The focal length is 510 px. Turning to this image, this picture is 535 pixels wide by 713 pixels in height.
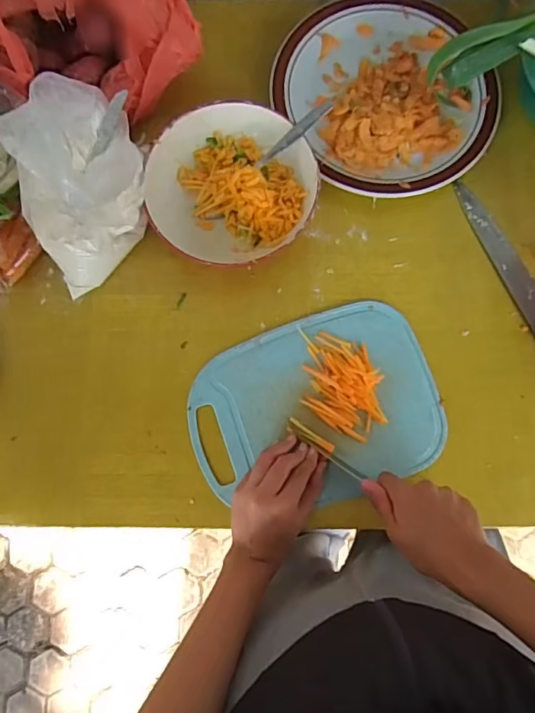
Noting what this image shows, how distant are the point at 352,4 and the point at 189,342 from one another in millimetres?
429

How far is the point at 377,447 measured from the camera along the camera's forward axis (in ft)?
1.697

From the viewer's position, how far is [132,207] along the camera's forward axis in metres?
0.498

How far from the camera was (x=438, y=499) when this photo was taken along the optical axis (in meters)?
0.452

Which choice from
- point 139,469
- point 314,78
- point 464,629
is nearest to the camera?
point 464,629

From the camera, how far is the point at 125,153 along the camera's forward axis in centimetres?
44.9

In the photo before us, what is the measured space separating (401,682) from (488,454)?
265 mm

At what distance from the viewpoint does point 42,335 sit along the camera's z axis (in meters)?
0.538

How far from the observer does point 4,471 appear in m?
0.520

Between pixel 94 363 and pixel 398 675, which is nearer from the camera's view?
pixel 398 675

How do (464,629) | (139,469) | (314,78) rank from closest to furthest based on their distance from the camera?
(464,629) < (139,469) < (314,78)

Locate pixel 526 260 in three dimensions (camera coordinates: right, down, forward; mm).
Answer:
(280, -104, 555)

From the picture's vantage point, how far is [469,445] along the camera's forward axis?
52.5 cm

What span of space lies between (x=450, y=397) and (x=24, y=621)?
4.018ft

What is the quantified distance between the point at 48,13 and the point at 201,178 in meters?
0.220

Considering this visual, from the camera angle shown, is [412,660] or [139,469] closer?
[412,660]

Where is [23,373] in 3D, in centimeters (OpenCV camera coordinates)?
(-25.3, 1.7, 53.2)

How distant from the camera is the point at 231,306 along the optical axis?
0.542m

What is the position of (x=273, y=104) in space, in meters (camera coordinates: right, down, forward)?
(0.007, -0.275, 0.560)

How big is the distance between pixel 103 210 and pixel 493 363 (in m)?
0.425

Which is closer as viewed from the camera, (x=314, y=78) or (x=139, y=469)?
(x=139, y=469)

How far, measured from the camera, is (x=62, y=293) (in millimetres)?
548

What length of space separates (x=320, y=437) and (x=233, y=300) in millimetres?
168
